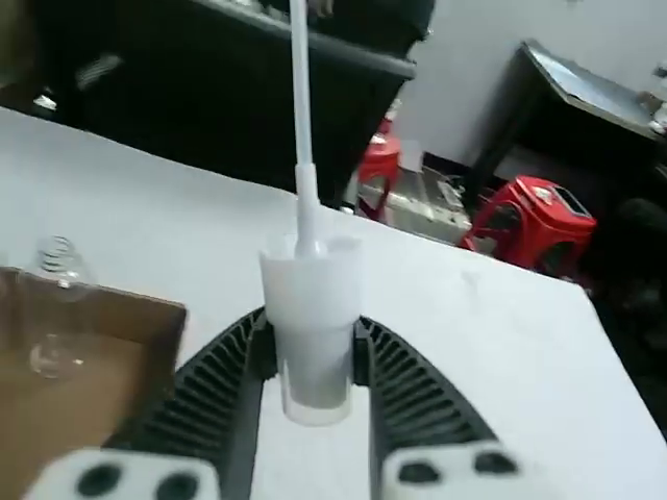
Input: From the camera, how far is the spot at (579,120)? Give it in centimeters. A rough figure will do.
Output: 181 centimeters
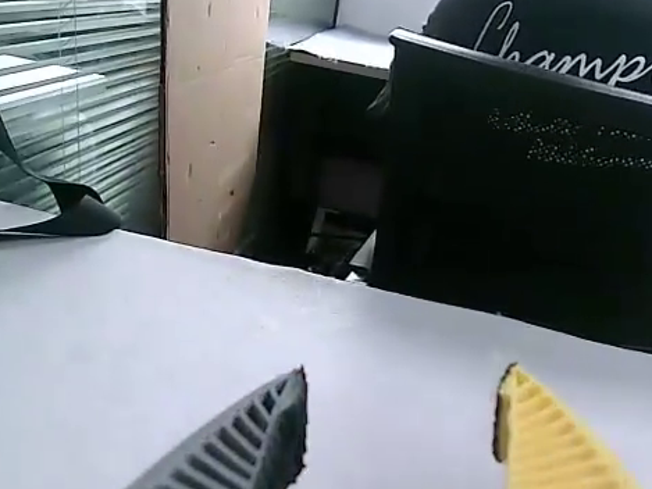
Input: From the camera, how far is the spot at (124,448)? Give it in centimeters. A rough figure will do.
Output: 28 centimeters
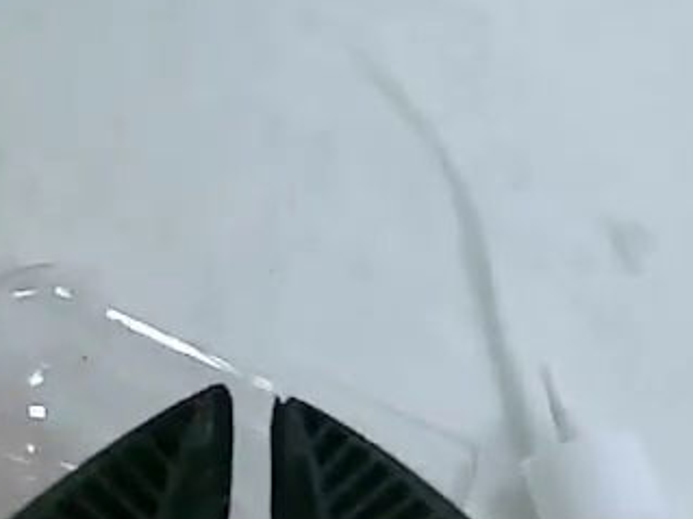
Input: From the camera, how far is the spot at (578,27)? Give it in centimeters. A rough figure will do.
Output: 26 centimeters
